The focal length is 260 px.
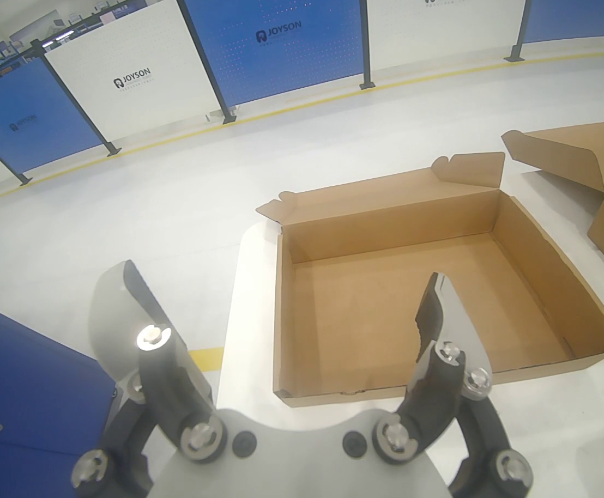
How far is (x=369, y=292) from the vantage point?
0.357 metres

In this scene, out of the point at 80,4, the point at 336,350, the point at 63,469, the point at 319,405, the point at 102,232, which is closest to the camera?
the point at 319,405

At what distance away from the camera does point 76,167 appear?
314.6 centimetres

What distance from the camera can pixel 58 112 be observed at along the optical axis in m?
2.731

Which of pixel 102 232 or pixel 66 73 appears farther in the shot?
pixel 66 73

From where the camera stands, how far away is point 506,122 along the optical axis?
1.810 m

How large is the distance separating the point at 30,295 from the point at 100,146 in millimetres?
2221

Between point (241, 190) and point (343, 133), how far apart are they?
972 mm

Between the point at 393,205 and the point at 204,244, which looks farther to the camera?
the point at 204,244

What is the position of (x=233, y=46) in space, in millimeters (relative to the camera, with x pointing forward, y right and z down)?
(2474, -651, -1914)

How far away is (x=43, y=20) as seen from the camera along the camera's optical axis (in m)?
2.264

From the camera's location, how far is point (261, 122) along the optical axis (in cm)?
272.3

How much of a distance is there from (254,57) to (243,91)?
0.346m

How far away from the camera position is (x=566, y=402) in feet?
0.745

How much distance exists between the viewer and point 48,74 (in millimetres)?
2443

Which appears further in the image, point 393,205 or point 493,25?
point 493,25

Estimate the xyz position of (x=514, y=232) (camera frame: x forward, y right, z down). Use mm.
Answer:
(333, 280, -22)

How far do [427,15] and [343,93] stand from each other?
97.9 centimetres

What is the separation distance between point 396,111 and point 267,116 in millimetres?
1309

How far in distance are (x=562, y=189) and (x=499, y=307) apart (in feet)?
0.942

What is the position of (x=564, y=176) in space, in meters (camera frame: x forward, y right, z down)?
(0.379, 0.404, -0.112)

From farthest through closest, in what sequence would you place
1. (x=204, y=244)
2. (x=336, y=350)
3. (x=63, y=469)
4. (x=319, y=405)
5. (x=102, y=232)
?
(x=102, y=232)
(x=204, y=244)
(x=63, y=469)
(x=336, y=350)
(x=319, y=405)

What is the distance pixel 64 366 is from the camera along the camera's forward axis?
0.894 metres
